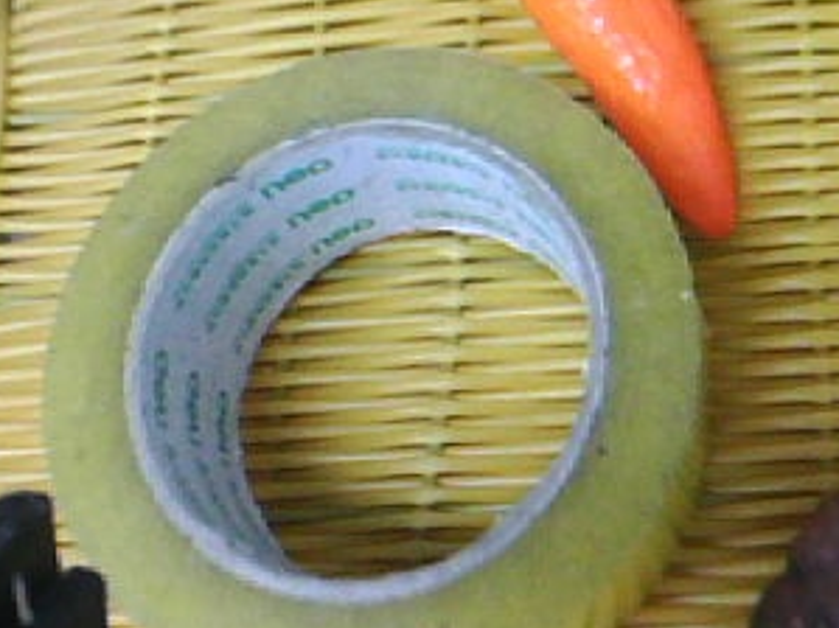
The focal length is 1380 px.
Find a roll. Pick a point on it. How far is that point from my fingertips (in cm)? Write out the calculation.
Where the fingertips would meet: at (531, 582), depth: about 11.7 cm
Roll: at (340, 152), depth: about 25.0 cm
Forward = object depth - fingertip depth = 25.0 - 11.7 = 13.3 cm
Right of the fingertips: about -3.1 cm
Down from the fingertips: about -4.1 cm
Total distance = sqrt(forward^2 + right^2 + down^2) = sqrt(13.3^2 + (-3.1)^2 + (-4.1)^2) = 14.3 cm
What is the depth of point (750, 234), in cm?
27.7
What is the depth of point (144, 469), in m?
0.23
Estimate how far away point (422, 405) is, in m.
0.28
